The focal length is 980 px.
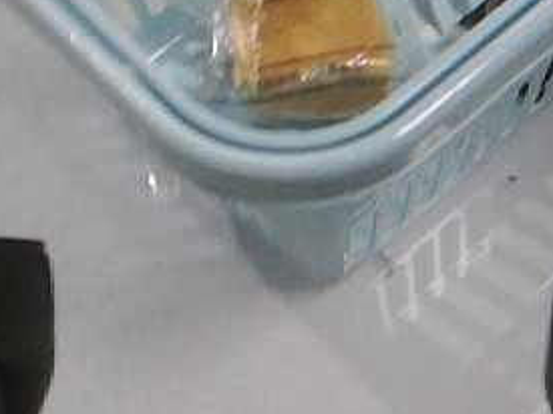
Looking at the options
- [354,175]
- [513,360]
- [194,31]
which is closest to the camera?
[354,175]

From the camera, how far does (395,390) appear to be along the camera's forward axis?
442 millimetres

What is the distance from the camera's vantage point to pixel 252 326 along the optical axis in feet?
1.511

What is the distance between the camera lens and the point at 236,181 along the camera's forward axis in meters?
0.286

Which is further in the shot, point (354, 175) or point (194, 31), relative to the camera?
point (194, 31)

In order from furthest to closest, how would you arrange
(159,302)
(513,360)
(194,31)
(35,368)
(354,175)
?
(194,31) > (159,302) > (513,360) > (354,175) > (35,368)

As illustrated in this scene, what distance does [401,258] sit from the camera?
465mm

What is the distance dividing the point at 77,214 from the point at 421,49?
193 mm

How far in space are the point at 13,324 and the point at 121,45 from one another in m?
0.213

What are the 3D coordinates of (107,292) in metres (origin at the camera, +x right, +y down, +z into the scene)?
(-0.079, 0.039, 0.475)

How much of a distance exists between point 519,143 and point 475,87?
19.9cm

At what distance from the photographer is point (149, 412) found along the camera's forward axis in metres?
0.450

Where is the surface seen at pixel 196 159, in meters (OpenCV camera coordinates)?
(-0.023, -0.014, 0.287)

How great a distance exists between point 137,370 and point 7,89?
0.173 m

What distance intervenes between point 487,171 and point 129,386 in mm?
195

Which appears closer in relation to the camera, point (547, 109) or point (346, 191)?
point (346, 191)

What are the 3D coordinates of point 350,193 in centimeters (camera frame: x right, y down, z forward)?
(2.2, -0.4, 29.1)

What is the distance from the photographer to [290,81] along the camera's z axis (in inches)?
17.58

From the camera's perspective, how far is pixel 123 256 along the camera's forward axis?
0.482 meters

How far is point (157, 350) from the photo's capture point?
461 mm

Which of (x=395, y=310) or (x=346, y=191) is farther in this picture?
(x=395, y=310)

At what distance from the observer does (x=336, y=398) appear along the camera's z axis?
17.44 inches

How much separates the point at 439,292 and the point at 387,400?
0.179 feet
